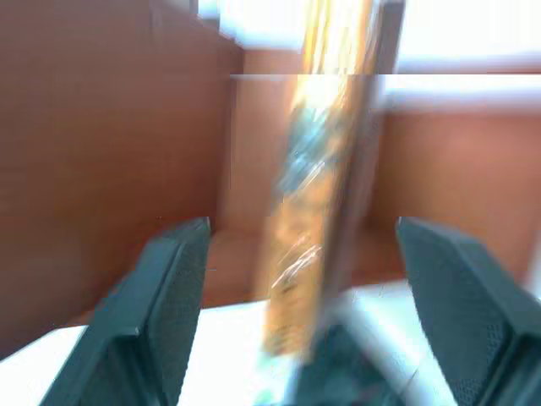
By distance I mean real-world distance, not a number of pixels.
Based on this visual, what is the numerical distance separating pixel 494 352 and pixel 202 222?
0.079 m

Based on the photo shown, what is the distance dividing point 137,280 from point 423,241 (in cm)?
7.2

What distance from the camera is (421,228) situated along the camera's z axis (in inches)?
3.59

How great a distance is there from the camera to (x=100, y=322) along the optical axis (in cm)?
6.1

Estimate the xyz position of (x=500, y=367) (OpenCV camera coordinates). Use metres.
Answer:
(0.044, 0.031, 0.063)

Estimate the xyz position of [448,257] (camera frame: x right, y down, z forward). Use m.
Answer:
(0.042, 0.012, 0.077)

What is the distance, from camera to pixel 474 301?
6.9 cm

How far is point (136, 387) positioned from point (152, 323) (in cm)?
1.4

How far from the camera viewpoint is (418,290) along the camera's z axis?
0.092 metres

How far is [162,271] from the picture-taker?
0.070 metres

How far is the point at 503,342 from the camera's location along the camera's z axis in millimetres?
62

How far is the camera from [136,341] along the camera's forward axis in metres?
0.059

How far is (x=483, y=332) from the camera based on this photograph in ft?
0.219

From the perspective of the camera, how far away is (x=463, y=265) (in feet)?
0.238

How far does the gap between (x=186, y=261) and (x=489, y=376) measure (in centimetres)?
6.8

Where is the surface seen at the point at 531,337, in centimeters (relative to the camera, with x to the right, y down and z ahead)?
(4.6, 2.3, 5.8)

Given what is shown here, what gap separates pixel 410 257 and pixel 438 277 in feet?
0.055
